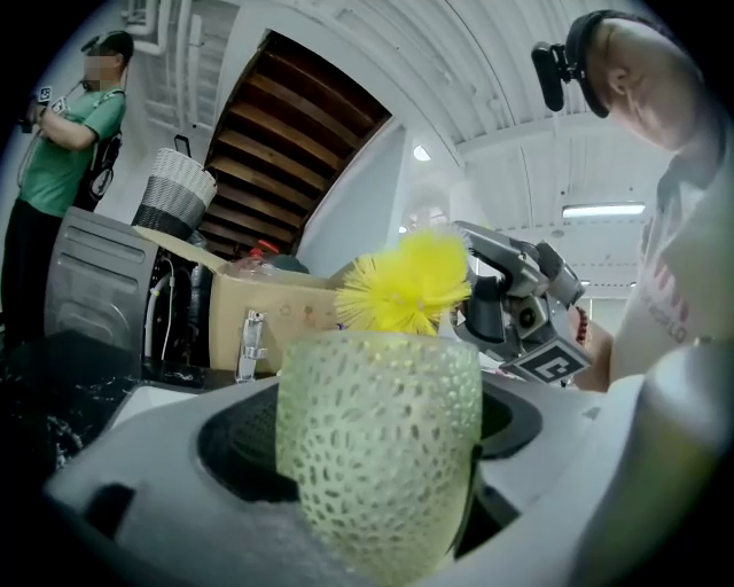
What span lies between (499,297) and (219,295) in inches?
21.16

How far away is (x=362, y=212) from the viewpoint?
1.332m

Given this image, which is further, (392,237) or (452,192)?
(452,192)

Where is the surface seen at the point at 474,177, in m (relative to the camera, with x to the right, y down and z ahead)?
(1.274, -1.410, 1.738)

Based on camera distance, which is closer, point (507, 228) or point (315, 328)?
point (315, 328)

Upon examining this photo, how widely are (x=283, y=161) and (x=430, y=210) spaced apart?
1525 mm

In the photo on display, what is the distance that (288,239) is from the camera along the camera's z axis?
2.111m

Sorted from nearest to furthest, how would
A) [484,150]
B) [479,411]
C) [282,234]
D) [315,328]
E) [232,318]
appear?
[479,411] → [232,318] → [315,328] → [484,150] → [282,234]

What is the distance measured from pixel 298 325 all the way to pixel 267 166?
5.956 feet

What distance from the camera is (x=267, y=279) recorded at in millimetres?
647

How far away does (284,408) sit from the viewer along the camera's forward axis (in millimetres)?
65

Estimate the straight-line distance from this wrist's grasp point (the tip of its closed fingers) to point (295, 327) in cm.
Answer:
40.9

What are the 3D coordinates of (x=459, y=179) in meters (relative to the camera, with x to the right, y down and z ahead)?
(0.970, -1.231, 1.603)

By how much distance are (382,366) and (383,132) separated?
217.0 cm

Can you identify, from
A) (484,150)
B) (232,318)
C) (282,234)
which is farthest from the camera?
(282,234)

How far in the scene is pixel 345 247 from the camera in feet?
4.537

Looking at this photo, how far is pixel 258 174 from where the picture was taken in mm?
1394

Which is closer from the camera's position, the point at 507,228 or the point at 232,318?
the point at 232,318

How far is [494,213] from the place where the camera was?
2.280 metres

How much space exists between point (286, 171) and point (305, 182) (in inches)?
9.42

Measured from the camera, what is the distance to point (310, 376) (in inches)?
2.48

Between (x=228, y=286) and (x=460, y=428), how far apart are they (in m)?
0.483

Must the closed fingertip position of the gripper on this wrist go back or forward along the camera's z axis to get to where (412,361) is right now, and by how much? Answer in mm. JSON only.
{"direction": "back", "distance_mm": 50}

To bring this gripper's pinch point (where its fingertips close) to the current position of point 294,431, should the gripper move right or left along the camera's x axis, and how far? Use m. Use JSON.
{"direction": "left", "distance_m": 0.040}

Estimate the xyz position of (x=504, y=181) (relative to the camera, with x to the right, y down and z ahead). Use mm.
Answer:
(1661, -1367, 1640)

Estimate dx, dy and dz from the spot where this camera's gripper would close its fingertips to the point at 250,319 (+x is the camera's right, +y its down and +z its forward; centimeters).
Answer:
(-28.7, 1.3, 23.9)

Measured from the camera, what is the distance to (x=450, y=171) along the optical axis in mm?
1547
